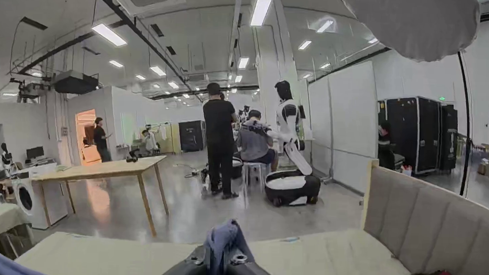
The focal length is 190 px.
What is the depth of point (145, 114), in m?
7.62
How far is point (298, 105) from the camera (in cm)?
207.1
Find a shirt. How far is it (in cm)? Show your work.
Position in the image: (217, 112)
Endpoints: (218, 99), (218, 147)
Apparent size = 147 - 99 = 48 px
Physical size ~ 69.6 cm
Depth = focal length * physical size / apparent size = 190 * 69.6 / 48 = 275.5 cm
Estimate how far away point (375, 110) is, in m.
1.77
